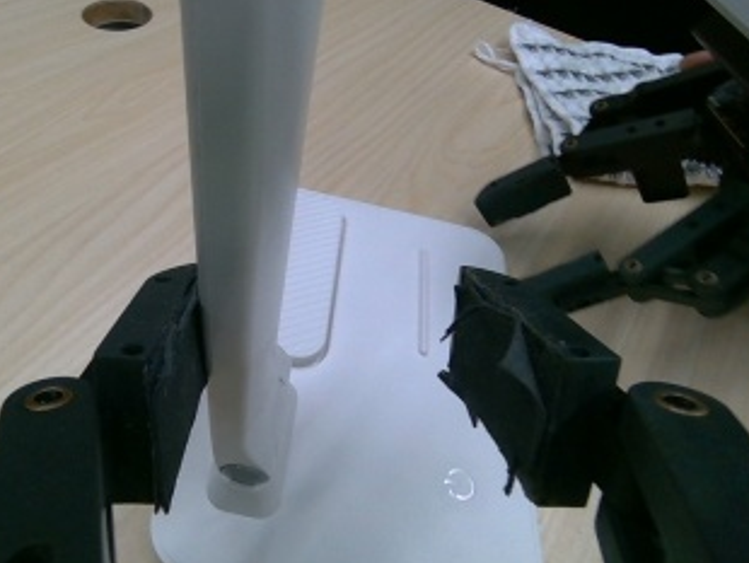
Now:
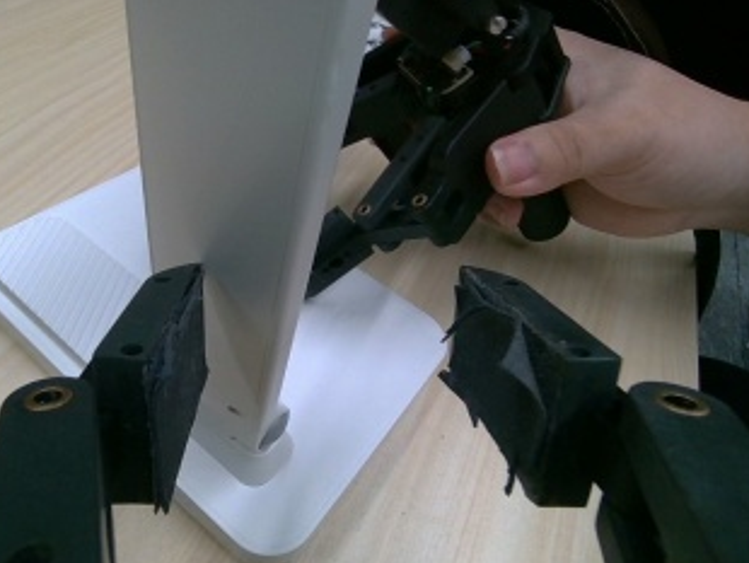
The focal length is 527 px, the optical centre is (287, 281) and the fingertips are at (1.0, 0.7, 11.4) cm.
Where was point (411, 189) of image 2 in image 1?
[693, 260]
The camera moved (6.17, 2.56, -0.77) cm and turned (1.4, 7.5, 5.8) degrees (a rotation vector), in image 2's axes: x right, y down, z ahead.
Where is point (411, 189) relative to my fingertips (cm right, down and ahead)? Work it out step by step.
Same point in image 1: (693, 260)
Lens distortion: small
Without the rotation = (693, 260) rotated by (-1.4, -7.5, -5.8) degrees = (589, 240)
Disparity in x = 589 - 411 = 178 px
Pixels from centre = 589 - 287 = 302 px
Depth = (focal length · move right - pixels from centre · move ahead) / disparity = (527 · 6.17 - 302 · (-0.77)) / 178 = (3251.59 - (-232.54)) / 178 = 3484.13 / 178 = 19.6 cm
Right of the camera = (x - centre x) · depth / focal length = (411 - 287) · 19.6 / 527 = 4.6 cm
Down from the camera = (y - centre y) · depth / focal length = (189 - 281) · 19.6 / 527 = -3.4 cm
From the fingertips = (right, down, depth) - fingertips = (4.6, -3.4, 19.6) - (1.0, 0.7, 11.4) = (3.6, -4.1, 8.2) cm
Between the fingers? no
